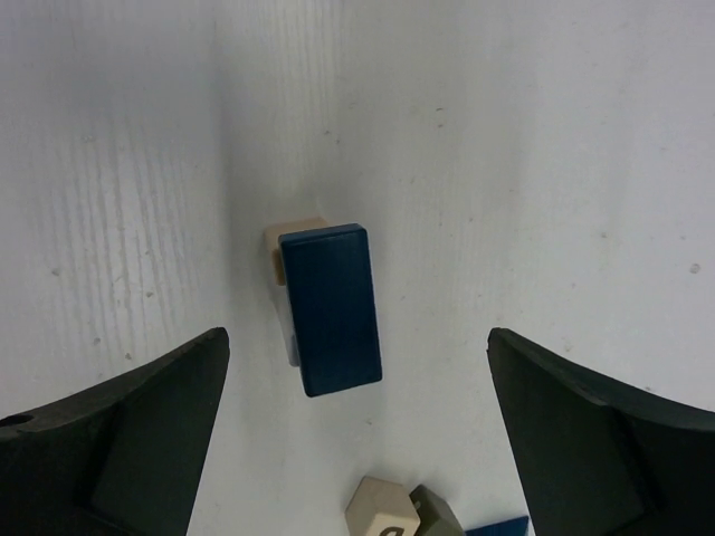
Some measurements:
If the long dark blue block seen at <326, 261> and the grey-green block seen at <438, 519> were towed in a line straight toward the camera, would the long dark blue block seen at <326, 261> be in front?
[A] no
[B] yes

B

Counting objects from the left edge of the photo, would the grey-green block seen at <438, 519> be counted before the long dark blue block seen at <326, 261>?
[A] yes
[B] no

B

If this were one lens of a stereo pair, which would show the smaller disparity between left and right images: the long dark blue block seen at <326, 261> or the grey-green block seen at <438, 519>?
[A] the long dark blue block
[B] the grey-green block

B

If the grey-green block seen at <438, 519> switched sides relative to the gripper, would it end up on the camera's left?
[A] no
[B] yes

B

